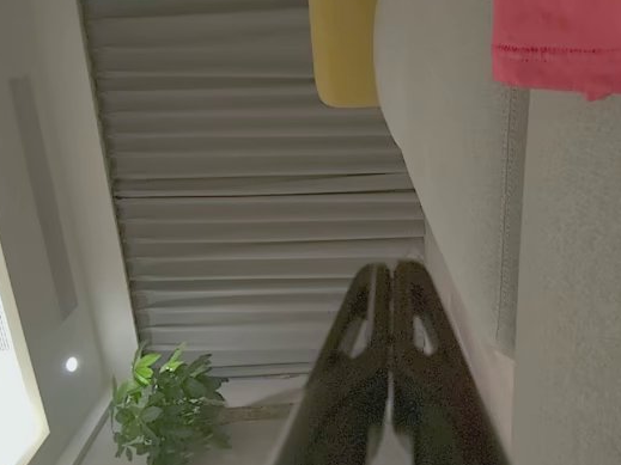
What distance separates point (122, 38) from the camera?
It's about 3758 mm away.
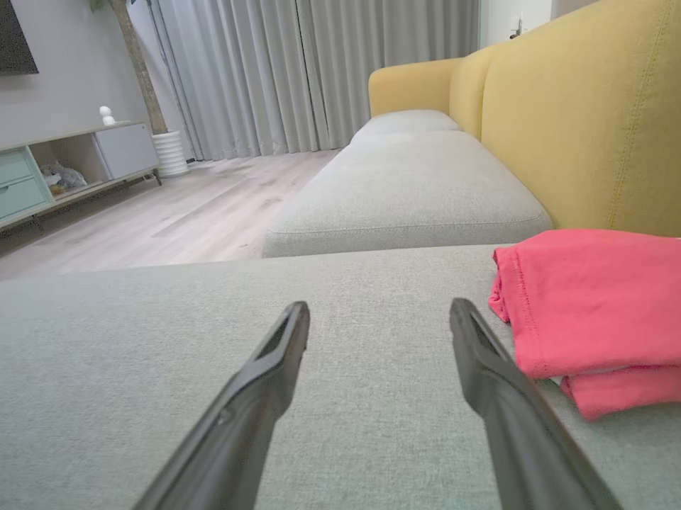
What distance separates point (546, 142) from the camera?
It's about 693 mm away.
